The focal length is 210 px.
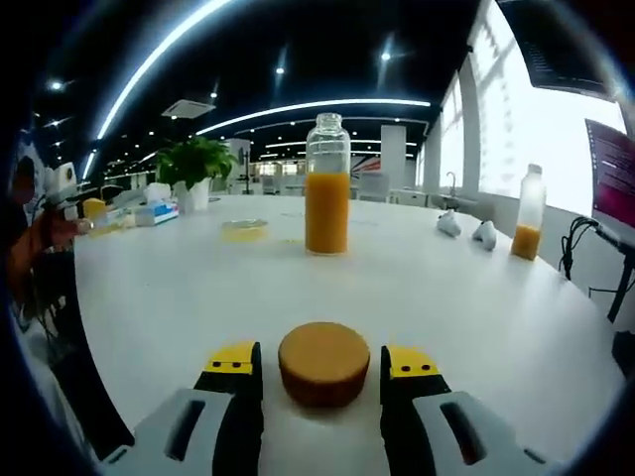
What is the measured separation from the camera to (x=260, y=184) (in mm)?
4691

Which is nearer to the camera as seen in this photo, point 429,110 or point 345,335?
point 345,335

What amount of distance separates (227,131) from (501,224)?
20.480 ft

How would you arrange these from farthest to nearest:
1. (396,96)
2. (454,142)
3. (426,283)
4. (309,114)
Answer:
1. (309,114)
2. (396,96)
3. (454,142)
4. (426,283)

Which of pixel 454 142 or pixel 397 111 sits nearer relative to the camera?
pixel 454 142

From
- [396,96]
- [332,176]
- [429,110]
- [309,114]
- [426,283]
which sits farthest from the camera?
[309,114]

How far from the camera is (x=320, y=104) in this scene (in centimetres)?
359.0

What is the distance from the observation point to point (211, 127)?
419.0 centimetres

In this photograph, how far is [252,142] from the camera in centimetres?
507.0

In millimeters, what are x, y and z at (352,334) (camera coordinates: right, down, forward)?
(13, 47, 104)

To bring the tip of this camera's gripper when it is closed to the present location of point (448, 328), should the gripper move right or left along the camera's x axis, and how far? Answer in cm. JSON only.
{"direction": "right", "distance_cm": 8.7}

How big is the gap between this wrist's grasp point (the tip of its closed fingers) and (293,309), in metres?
0.06

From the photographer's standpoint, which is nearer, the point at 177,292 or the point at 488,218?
the point at 177,292

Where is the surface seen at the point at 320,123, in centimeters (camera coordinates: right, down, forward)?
(-0.9, -17.5, 26.5)

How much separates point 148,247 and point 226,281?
0.26 metres

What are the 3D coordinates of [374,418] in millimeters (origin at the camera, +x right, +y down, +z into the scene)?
(23, 85, 75)

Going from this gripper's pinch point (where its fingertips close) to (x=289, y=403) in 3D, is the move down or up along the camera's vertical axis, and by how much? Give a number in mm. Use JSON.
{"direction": "down", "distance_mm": 25}

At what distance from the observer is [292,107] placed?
147.61 inches

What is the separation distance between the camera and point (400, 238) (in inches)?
15.96

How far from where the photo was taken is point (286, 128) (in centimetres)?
485.0

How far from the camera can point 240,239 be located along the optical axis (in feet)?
1.20

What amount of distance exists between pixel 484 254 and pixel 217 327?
43.5cm

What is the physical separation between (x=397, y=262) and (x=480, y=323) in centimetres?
15.3

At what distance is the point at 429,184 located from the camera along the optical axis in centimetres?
443.2

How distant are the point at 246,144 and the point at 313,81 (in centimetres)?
290.4

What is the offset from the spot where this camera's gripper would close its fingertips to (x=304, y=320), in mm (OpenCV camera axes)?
(-29, 3, 29)

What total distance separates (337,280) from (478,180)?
2.09 m
